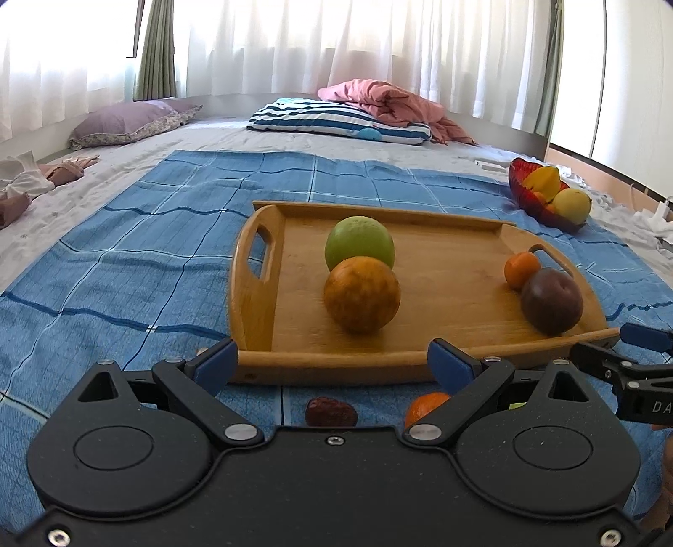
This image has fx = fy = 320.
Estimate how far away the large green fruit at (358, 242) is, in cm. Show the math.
Real size ≈ 5.5 cm
Endpoints: (325, 244), (392, 241)
Size in the image = sqrt((392 - 325)^2 + (244 - 241)^2) = 67 px
Depth = focal length * real size / size in the image = 320 * 5.5 / 67 = 26.3 cm
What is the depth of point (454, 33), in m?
1.30
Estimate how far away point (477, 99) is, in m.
1.50
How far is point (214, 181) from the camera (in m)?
0.46
